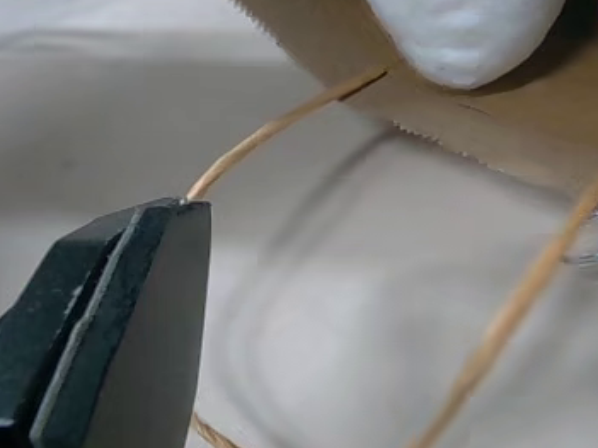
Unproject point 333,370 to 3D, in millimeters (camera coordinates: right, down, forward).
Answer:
(9, 35, 167)

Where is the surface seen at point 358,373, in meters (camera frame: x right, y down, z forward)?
(0.014, 0.035, 0.163)

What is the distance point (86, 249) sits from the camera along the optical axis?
76 millimetres

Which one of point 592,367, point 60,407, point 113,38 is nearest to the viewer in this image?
point 60,407

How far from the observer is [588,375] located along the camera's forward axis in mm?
137

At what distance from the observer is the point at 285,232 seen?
0.19 meters

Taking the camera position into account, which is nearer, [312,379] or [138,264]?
[138,264]

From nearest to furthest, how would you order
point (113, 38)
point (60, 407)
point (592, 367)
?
point (60, 407) → point (592, 367) → point (113, 38)

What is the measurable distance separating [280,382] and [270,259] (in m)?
0.04

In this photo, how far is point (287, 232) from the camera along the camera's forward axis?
0.19 meters

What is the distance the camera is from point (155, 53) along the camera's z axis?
25.5 centimetres

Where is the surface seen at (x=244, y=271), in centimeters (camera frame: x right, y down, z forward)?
(-1.5, 1.3, 19.1)

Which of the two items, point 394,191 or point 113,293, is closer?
point 113,293

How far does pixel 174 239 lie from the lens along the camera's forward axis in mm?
82

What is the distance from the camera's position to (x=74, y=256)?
0.247 ft

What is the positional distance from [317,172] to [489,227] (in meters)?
0.05

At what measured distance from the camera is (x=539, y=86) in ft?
0.56

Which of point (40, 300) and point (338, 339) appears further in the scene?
point (338, 339)

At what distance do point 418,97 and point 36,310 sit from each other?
0.13 metres

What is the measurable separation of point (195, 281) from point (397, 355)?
0.269 ft

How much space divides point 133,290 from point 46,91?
0.23 m

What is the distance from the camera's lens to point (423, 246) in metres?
0.17

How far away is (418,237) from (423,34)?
5.2 cm
